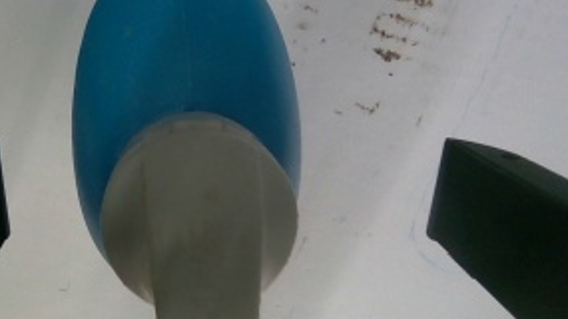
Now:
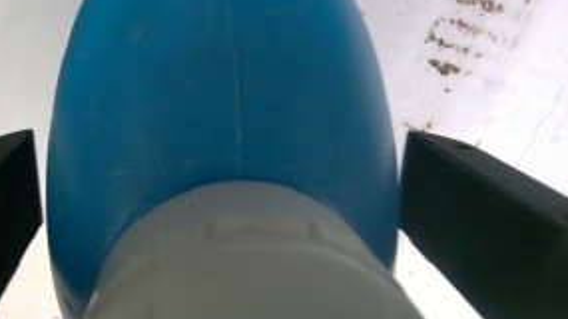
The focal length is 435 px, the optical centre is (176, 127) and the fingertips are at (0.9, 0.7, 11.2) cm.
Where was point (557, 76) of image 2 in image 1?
[481, 59]
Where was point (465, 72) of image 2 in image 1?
[404, 58]
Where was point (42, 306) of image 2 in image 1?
[49, 276]
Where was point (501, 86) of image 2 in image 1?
[435, 69]
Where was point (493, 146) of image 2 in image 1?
[433, 120]
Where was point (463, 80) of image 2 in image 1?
[403, 65]
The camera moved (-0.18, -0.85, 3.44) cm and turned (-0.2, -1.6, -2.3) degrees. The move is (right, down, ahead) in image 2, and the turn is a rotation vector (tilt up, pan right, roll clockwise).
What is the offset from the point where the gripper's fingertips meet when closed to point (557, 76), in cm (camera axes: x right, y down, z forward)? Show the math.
In image 1: (481, 59)
Lens distortion: small
With the camera's turn undone = (481, 59) rotated by (0.2, 1.6, 2.3) degrees = (502, 69)
Disparity in x = 502 - 557 = -55 px
Pixels from centre = 502 - 176 = 326 px
Depth = (focal length · move right - pixels from centre · move ahead) / disparity = (435 · (-0.18) - 326 · 3.44) / (-55) = (-78.3 - 1121.44) / (-55) = -1199.74 / (-55) = 21.8 cm
Right of the camera ≈ 19.3 cm
Down from the camera ≈ -2.5 cm
From the fingertips = (right, down, depth) - fingertips = (19.3, -2.5, 21.8) - (0.9, 0.7, 11.2) = (18.4, -3.2, 10.6) cm
If I closed now, would that point be between the fingertips? no
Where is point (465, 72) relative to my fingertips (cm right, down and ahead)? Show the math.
In image 1: (404, 58)
Lens distortion: small
With the camera's turn undone = (404, 58) rotated by (0.2, 1.6, 2.3) degrees = (423, 65)
Disparity in x = 423 - 465 = -42 px
Pixels from centre = 423 - 176 = 247 px
Depth = (focal length · move right - pixels from centre · move ahead) / disparity = (435 · (-0.18) - 247 · 3.44) / (-42) = (-78.3 - 849.68) / (-42) = -927.98 / (-42) = 22.1 cm
Right of the camera = (x - centre x) · depth / focal length = (465 - 176) · 22.1 / 435 = 14.7 cm
Down from the camera = (y - centre y) · depth / focal length = (72 - 127) · 22.1 / 435 = -2.8 cm
From the fingertips = (right, down, depth) - fingertips = (14.7, -2.8, 22.1) - (0.9, 0.7, 11.2) = (13.8, -3.5, 10.9) cm
If I closed now, would that point be between the fingertips? no
